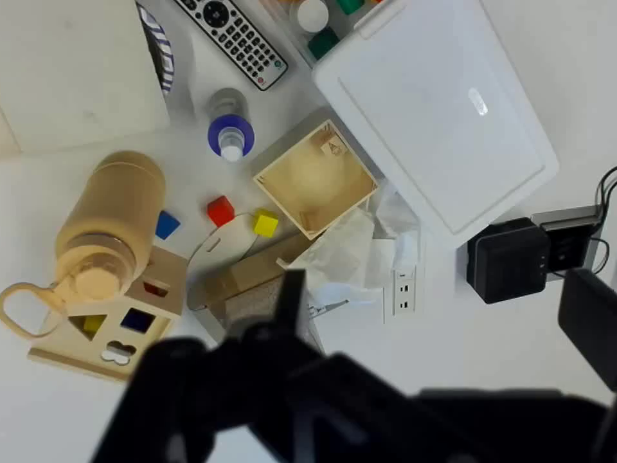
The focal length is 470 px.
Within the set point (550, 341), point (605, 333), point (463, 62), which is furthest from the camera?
point (550, 341)

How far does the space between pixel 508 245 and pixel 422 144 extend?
0.988ft

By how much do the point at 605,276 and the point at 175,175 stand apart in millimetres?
843

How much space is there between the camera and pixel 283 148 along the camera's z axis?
67.3 cm

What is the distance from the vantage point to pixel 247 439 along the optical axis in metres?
0.961

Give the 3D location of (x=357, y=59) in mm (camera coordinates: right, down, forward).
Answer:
(55, -194, 530)

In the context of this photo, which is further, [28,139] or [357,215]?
[357,215]

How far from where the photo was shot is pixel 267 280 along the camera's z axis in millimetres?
720

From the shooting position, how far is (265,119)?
659mm

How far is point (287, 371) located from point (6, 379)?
874mm

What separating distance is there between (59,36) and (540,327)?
98.2cm

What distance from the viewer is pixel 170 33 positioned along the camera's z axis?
59.2 centimetres

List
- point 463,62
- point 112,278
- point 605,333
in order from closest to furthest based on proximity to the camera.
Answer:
1. point 605,333
2. point 112,278
3. point 463,62

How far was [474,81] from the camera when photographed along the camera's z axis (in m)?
0.561

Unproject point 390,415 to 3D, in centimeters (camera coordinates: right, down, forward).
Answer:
(1.4, 3.2, 8.0)

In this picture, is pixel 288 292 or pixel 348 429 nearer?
pixel 348 429

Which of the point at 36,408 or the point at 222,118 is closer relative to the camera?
the point at 222,118

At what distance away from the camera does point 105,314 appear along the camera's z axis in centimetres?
63.4

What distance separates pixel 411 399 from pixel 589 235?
2.990ft

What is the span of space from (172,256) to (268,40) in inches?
13.83

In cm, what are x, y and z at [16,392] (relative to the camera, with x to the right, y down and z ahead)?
(-47.8, 26.5, 81.4)

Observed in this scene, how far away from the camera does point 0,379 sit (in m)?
0.797

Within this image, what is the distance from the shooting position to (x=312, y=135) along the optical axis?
62.9cm
